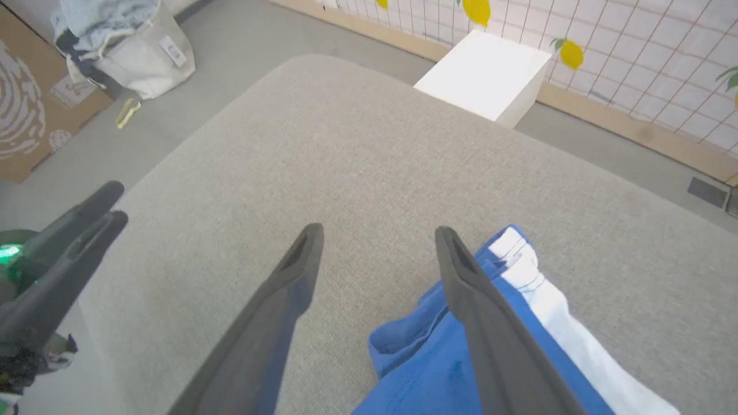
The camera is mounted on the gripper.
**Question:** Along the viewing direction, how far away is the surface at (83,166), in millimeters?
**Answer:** I'd say 1070 mm.

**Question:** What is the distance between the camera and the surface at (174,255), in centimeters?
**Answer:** Looks like 32.6 cm.

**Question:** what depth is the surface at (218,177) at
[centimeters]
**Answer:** Close to 37.0 cm.

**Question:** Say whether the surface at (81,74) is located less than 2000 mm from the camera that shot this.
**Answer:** yes

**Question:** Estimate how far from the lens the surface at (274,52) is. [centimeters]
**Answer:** About 118.7 cm from the camera.

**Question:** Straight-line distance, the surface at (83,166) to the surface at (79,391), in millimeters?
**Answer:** Best guess: 841 mm.

